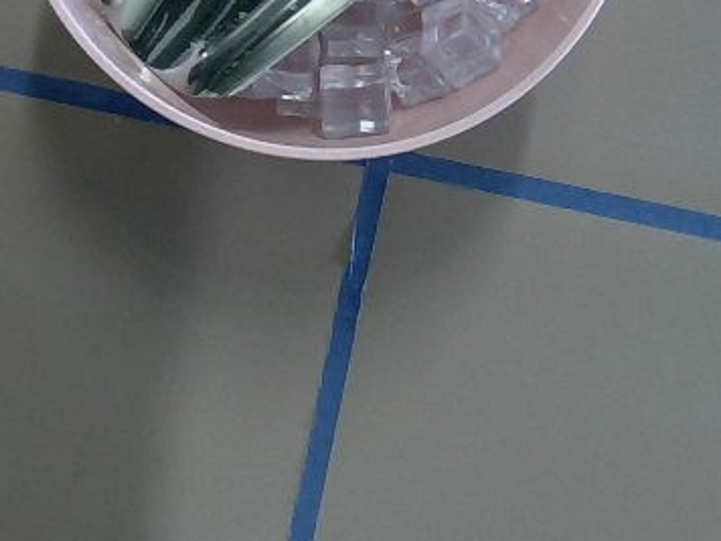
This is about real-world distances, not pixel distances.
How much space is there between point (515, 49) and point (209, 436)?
193 millimetres

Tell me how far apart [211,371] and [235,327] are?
0.021 metres

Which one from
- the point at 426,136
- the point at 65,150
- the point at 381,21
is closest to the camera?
the point at 426,136

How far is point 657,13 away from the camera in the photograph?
0.402 m

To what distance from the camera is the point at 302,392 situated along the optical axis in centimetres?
38.7

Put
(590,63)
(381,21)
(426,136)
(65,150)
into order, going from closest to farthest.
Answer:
(426,136)
(381,21)
(65,150)
(590,63)

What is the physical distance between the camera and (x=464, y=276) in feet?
1.293

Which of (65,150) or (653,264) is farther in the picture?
(653,264)

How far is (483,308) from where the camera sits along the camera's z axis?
395 millimetres

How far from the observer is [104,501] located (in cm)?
37.9

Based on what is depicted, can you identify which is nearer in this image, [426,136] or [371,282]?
[426,136]

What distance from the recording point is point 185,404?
1.253 feet

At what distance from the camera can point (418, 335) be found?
392 millimetres

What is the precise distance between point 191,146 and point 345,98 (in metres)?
0.077

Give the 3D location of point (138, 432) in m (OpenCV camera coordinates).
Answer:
(-0.090, 0.066, 0.380)

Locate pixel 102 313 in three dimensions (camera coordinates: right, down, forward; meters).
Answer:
(-0.106, 0.018, 0.378)

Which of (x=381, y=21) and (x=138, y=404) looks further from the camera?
(x=138, y=404)

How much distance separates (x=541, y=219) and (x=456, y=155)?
44 mm

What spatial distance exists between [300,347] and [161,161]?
3.79 inches

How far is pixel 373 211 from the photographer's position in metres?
0.390

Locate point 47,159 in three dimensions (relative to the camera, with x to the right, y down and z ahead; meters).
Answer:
(-0.129, -0.046, 0.374)

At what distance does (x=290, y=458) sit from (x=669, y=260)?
0.580 ft

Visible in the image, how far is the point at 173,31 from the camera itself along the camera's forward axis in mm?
317
